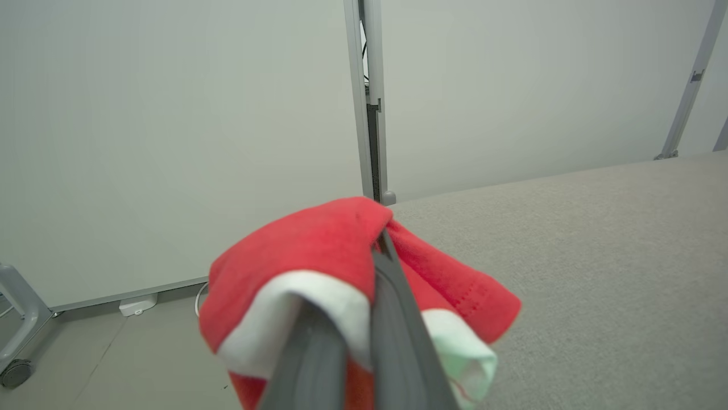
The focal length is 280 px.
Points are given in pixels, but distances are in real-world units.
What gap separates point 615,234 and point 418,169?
491mm

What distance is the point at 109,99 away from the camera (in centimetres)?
55.2

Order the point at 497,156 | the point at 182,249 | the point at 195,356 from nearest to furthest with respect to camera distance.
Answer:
the point at 195,356
the point at 182,249
the point at 497,156

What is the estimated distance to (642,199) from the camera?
414mm

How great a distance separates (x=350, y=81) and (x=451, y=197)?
0.361 m

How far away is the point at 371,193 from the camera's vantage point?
0.786 meters

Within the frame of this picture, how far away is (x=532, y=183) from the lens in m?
0.534

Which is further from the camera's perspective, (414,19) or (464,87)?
(464,87)

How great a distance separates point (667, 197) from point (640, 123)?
0.683m

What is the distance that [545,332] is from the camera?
0.251 metres

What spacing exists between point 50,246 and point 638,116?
1742 millimetres

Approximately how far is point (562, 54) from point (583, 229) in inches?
23.26

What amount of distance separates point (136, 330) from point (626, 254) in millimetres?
1075

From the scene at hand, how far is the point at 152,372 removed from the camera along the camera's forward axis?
24.91 inches

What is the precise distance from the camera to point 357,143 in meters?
0.718

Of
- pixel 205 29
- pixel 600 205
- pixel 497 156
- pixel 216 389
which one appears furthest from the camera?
pixel 497 156

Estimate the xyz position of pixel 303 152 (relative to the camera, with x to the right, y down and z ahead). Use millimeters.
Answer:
(-144, -128, 698)

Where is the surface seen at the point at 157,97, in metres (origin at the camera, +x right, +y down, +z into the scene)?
(-0.428, -0.224, 0.571)

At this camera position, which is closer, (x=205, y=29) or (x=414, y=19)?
(x=205, y=29)

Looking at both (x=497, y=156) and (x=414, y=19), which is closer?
(x=414, y=19)

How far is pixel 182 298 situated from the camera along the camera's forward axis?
0.837 meters

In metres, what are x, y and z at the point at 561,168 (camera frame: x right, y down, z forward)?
(0.658, -0.115, 0.890)

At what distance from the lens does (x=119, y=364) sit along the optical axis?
65.6 centimetres
